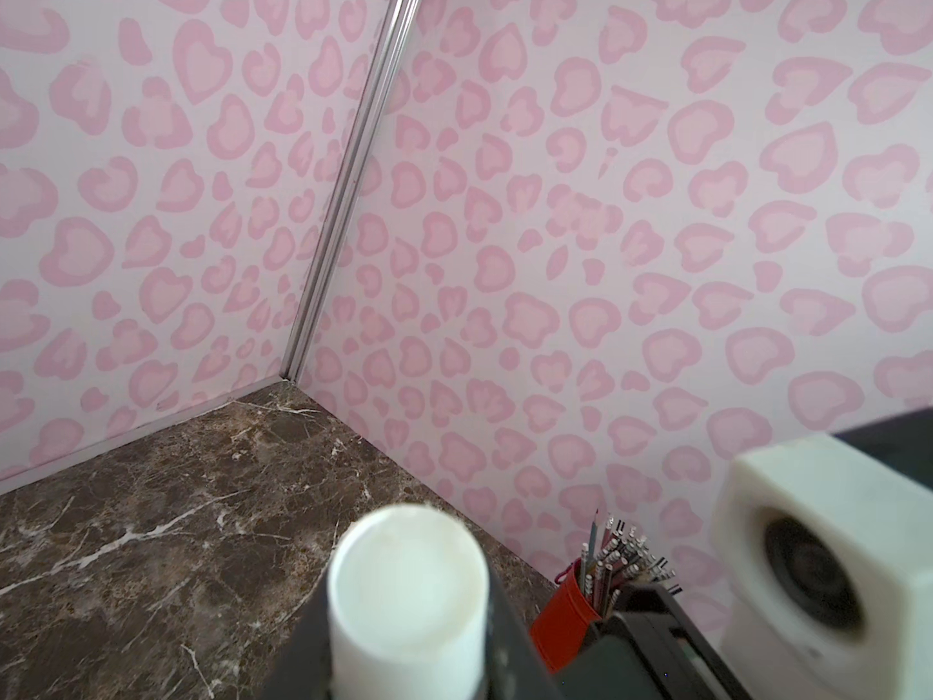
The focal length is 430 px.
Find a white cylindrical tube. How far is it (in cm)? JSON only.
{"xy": [407, 571], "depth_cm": 6.3}
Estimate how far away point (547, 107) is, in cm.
63.0
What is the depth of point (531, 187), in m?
0.657
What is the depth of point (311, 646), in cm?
6.5
